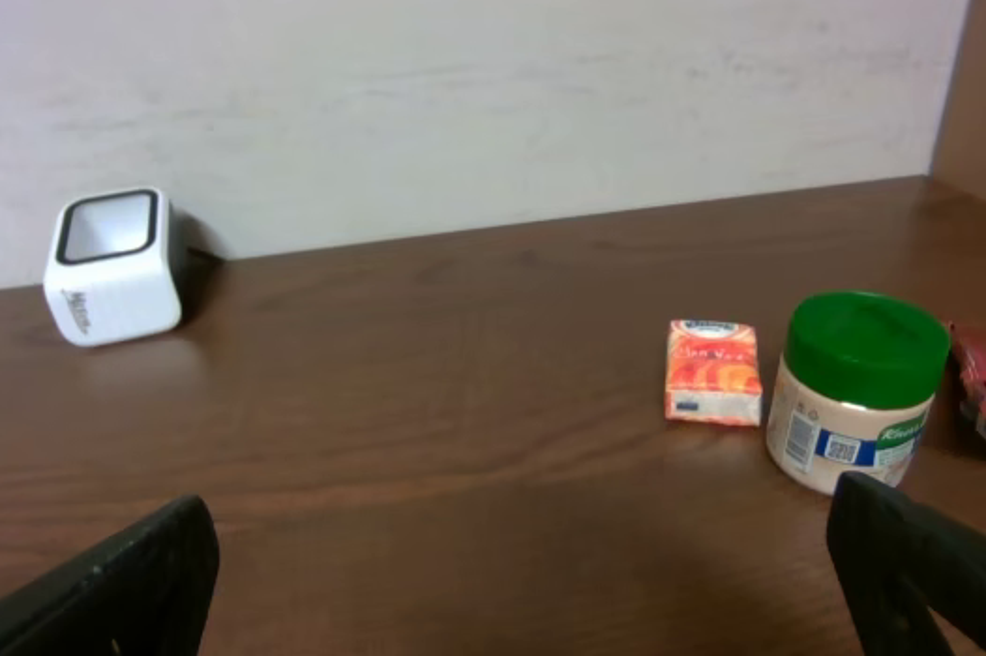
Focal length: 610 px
(1) What's the length of the vector from the green lid at (857, 390) to the small orange box at (715, 372)?
Solution: That's roughly 8.7 centimeters.
(2) Which of the small orange box and the green lid is at the greater distance from the camera?
Solution: The more distant is the small orange box.
(3) open gripper how much for the small orange box?
Solution: My estimate is 5.3 centimeters.
